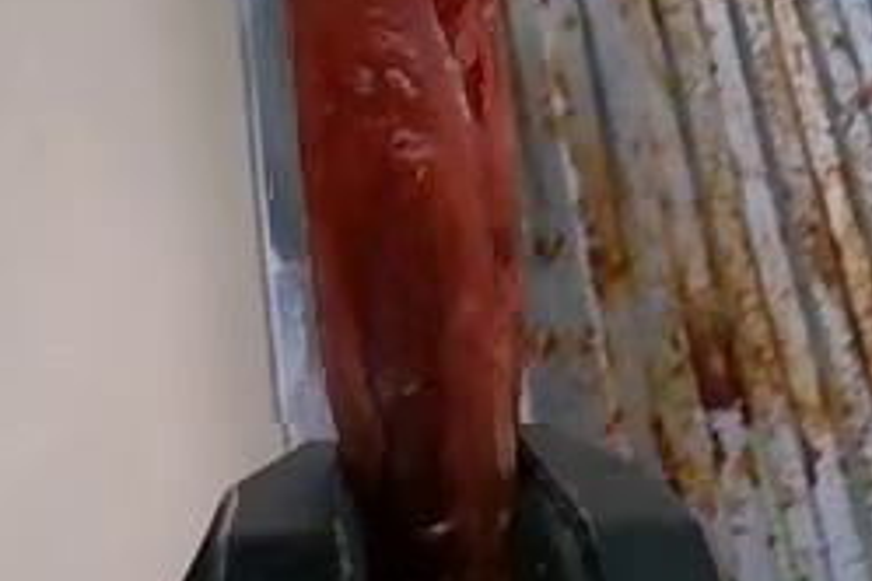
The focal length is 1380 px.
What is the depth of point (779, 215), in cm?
20.9
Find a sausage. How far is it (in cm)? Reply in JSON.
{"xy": [400, 120], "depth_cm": 9.1}
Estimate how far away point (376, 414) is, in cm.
9.0
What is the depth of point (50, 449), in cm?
18.2
